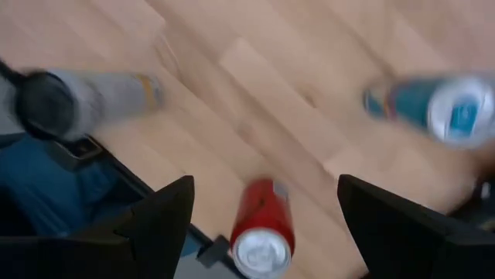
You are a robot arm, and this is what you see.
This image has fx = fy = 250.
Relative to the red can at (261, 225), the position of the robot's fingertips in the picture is higher.
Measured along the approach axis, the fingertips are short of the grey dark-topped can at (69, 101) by 0.088 m.
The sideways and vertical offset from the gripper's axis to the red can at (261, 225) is 0.005 m to the right and 0.098 m down.
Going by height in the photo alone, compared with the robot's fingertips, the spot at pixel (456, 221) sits lower.
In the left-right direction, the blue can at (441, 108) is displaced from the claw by 0.129 m to the right.
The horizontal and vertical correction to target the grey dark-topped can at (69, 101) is 0.141 m to the left and 0.018 m up.
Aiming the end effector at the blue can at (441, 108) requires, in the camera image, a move up.
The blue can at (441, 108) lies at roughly 0.176 m from the camera.
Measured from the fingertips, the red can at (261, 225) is 0.136 m away.
